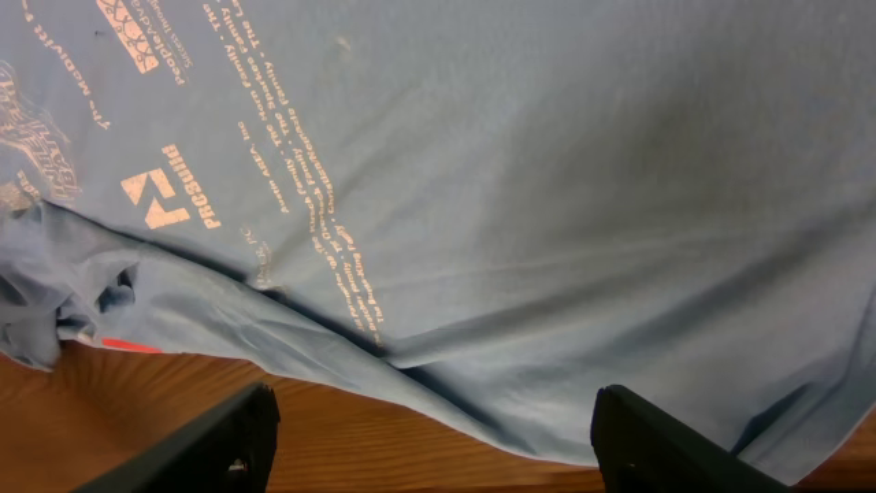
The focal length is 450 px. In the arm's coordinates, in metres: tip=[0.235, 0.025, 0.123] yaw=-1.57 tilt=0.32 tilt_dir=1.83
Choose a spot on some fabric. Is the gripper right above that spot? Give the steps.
Fabric: at (482, 207)
Spot straight below the gripper: (524, 185)
Offset right in the image ~ -0.020 m
Offset up in the image ~ -0.014 m
Image right, in the arm's axes = (cos(yaw), sin(yaw)) = (cos(-1.57), sin(-1.57)) = (0.001, -1.000)
Image up, in the arm's axes = (-sin(yaw), cos(yaw)) = (1.000, 0.001)
Move = offset right * image right + offset up * image up = -0.020 * (0.001, -1.000) + (-0.014) * (1.000, 0.001) = (-0.014, 0.020) m
Goal = tip + move = (0.235, 0.025) + (-0.014, 0.020) = (0.221, 0.045) m
Distance to move = sqrt((-0.014)**2 + 0.020**2) = 0.024 m
Lined up (within 0.02 m)? 0.024 >= 0.02, so no
